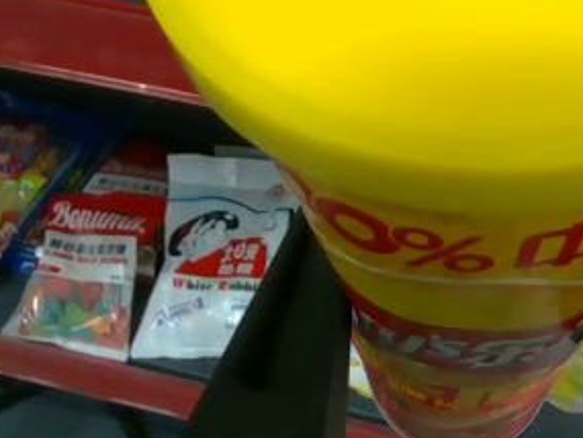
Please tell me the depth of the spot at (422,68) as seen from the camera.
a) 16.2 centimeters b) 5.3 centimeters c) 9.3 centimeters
b
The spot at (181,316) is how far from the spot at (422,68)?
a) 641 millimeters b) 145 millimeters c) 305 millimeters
a
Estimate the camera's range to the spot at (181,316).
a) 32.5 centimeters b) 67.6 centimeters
b
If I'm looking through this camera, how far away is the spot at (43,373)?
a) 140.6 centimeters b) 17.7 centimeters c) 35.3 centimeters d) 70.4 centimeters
d
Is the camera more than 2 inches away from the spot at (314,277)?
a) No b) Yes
b
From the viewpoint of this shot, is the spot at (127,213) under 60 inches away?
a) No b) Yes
b
